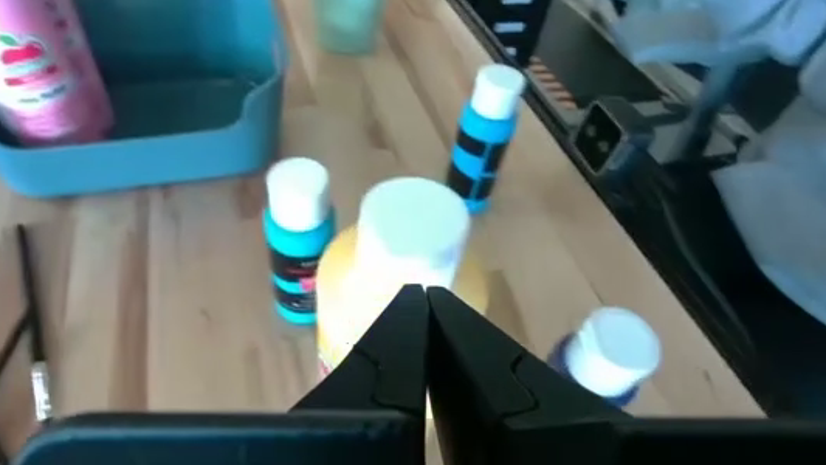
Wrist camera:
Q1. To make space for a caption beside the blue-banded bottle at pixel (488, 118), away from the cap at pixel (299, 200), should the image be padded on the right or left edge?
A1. right

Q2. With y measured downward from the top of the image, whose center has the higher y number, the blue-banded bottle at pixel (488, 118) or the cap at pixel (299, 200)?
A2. the cap

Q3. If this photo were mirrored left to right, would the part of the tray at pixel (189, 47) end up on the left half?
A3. no

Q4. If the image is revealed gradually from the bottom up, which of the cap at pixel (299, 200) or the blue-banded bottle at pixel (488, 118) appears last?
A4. the blue-banded bottle

